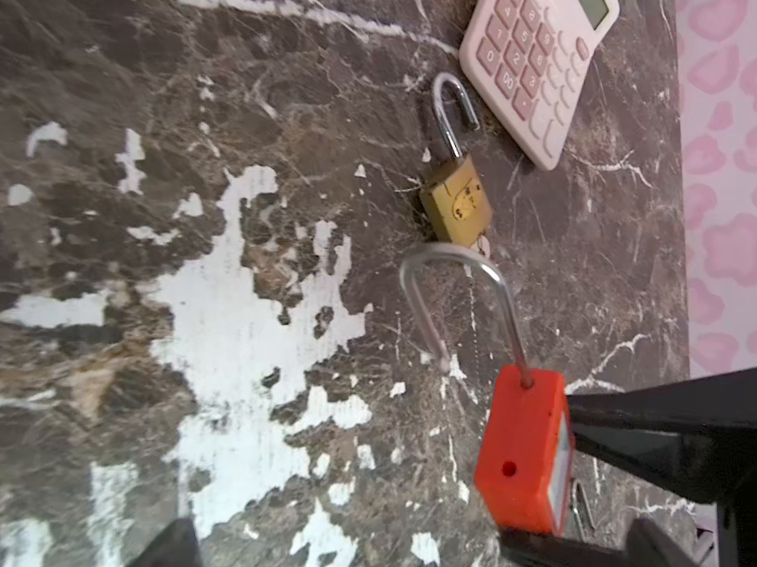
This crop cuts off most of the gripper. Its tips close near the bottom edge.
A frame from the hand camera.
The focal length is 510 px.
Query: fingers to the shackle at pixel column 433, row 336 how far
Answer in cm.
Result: 19.0 centimeters.
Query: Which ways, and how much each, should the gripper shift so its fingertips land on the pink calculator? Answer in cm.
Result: Right by 10.1 centimeters, up by 6.7 centimeters, forward by 32.4 centimeters.
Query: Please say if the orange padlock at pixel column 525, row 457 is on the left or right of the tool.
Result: Right.
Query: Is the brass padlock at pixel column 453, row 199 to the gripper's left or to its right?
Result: Right.
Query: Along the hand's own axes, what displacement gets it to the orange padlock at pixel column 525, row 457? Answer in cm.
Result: Right by 3.6 centimeters, down by 2.8 centimeters, forward by 4.6 centimeters.
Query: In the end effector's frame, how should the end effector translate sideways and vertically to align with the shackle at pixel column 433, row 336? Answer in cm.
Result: Right by 1.8 centimeters, down by 7.7 centimeters.
